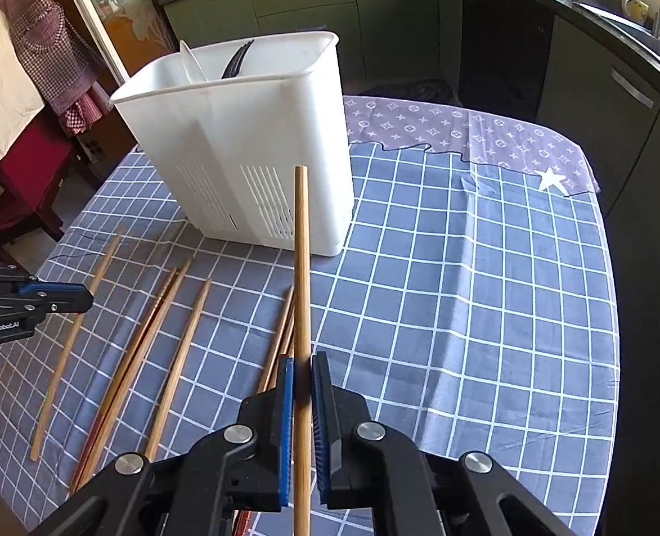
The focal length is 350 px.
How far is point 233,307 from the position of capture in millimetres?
259

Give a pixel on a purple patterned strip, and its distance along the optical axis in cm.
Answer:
(468, 126), 34.6 cm

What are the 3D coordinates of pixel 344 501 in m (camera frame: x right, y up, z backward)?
(0.004, -0.053, -0.066)

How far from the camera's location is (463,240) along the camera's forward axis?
26.4 centimetres

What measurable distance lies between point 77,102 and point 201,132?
1.25 m

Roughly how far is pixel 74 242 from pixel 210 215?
0.22m

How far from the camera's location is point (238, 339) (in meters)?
0.24

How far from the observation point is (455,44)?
4.128 ft

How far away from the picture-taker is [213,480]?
59mm

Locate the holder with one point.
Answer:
(243, 148)

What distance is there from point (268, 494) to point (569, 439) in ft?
0.71

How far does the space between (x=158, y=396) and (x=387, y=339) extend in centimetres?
17.3

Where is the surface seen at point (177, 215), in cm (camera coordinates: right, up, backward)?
(-15.4, 5.5, -32.7)

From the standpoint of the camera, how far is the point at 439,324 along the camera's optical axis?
230 millimetres

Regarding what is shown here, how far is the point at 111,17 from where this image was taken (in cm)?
81.9

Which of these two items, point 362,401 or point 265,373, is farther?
point 265,373

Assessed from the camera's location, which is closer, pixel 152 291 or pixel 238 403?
pixel 238 403

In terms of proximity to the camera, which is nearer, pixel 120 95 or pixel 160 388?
pixel 120 95

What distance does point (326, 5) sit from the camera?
49.35 inches

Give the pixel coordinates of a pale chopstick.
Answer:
[301, 250]
